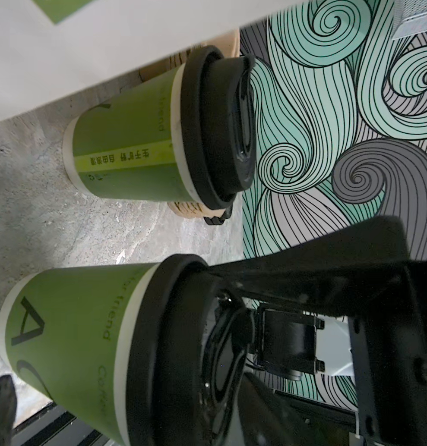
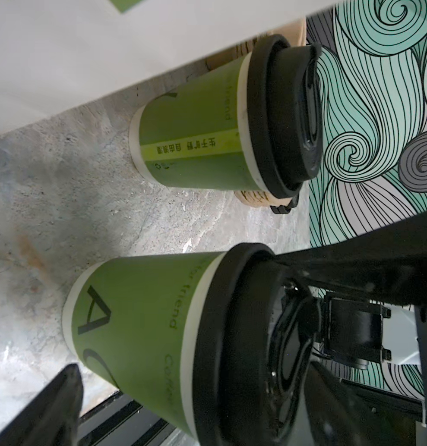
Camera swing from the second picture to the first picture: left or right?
Right
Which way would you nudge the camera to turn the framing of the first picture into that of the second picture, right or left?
Left
